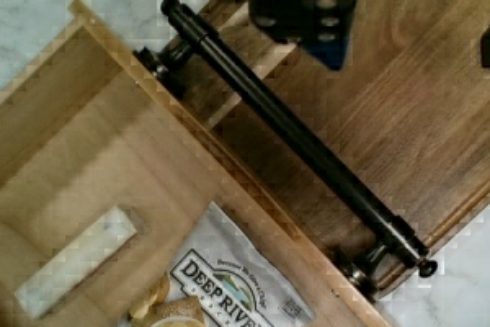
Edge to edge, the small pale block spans 3.0 cm.
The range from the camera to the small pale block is 41.8 cm.
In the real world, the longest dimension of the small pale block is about 11.6 cm.
